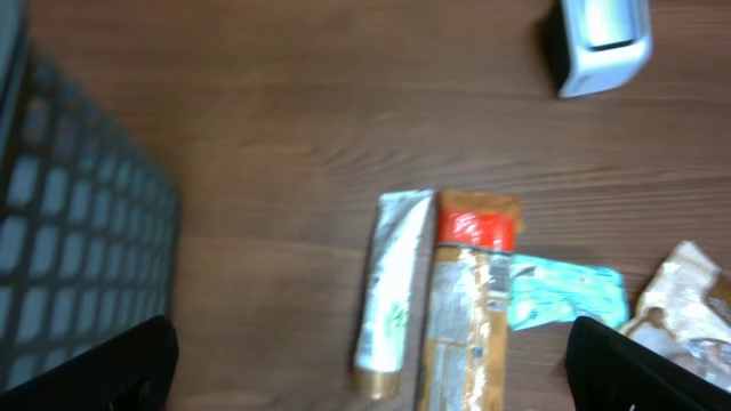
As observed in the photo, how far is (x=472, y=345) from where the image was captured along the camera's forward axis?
1.210ft

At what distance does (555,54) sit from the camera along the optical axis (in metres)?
0.470

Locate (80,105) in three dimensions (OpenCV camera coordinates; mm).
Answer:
(-198, -70, 253)

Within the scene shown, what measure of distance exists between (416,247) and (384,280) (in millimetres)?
48

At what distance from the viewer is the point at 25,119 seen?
0.198 metres

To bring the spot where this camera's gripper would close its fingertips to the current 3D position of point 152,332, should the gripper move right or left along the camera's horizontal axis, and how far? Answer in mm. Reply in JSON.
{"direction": "left", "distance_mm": 48}

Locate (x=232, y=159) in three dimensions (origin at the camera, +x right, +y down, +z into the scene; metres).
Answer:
(-0.166, -0.059, 0.456)

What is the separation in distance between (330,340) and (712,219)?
474 mm

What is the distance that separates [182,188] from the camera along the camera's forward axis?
17.56 inches

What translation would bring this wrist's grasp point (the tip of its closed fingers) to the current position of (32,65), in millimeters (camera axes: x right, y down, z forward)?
(-181, -111, 104)

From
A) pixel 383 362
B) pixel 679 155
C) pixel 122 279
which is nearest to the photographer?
pixel 122 279

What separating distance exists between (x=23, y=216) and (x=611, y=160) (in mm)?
560

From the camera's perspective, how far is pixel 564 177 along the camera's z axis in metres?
0.453

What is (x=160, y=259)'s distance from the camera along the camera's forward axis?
1.254ft

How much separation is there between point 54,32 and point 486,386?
2.283 ft

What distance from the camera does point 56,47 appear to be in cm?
49.4

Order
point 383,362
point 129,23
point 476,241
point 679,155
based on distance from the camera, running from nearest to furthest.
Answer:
point 383,362 < point 476,241 < point 679,155 < point 129,23

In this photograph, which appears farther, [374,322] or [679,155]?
[679,155]

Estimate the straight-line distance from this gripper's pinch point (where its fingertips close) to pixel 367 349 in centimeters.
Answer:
28.4

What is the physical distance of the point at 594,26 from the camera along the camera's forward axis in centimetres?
42.1

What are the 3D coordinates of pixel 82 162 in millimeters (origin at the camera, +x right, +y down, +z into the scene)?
(-195, -31, 252)

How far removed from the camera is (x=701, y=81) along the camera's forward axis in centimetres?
48.9

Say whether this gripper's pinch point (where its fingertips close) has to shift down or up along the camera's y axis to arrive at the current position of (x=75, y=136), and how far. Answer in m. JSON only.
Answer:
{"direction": "up", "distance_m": 0.081}

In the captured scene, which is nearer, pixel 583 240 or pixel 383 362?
pixel 383 362

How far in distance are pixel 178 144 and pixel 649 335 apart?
0.591m

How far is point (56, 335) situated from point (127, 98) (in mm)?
351

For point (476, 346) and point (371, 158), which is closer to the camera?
point (476, 346)
